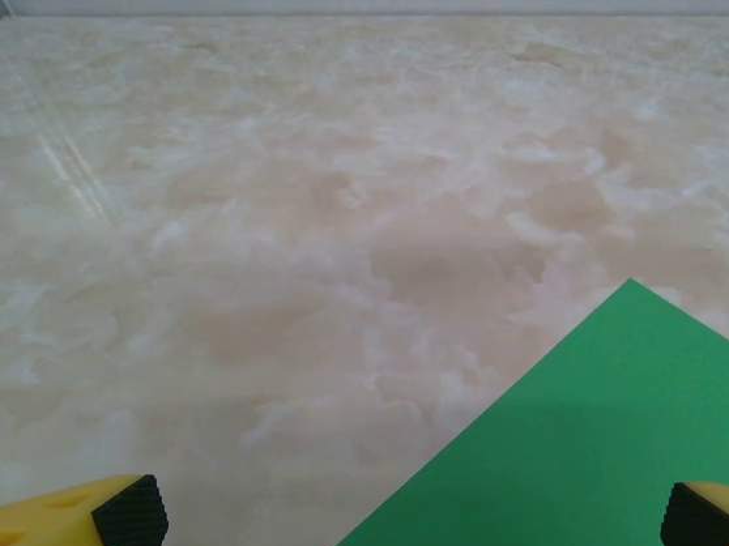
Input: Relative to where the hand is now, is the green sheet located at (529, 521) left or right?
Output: Right.
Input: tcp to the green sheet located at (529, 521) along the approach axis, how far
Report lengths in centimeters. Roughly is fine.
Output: 4 centimetres in the pointing direction.
